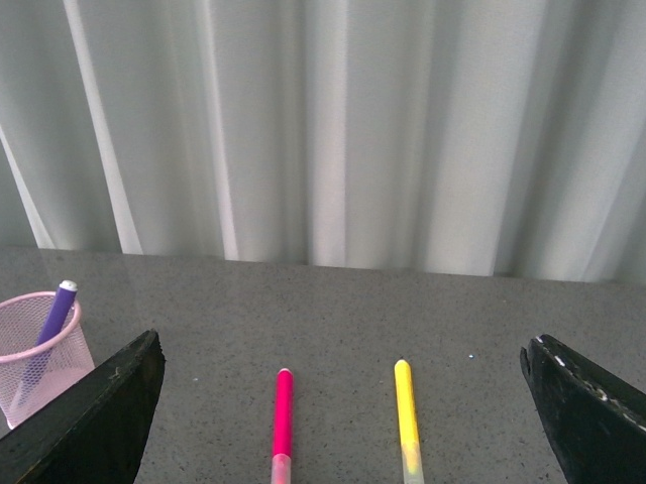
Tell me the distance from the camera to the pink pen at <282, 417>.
38.8 cm
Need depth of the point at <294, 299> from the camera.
57.1 cm
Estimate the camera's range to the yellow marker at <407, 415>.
38.8 cm
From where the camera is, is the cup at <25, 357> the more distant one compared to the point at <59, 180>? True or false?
false
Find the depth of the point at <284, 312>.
54.7 cm
